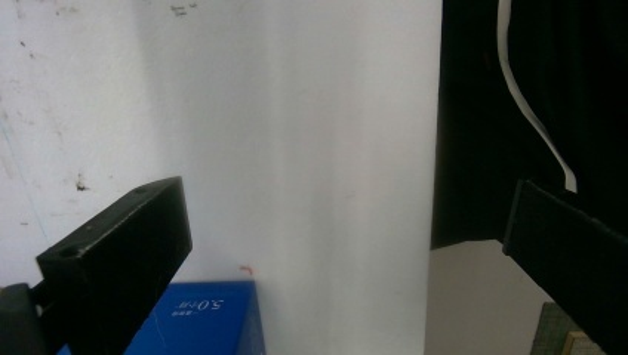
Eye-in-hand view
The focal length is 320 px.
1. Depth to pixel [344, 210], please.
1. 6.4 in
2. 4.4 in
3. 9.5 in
3
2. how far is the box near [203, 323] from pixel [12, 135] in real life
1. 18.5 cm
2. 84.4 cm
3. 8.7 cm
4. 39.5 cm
1
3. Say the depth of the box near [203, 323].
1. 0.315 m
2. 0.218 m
2
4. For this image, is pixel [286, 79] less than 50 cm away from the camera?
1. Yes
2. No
1
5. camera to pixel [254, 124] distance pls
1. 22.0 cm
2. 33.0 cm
1
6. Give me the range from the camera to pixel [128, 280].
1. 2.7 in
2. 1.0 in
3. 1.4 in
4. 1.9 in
1
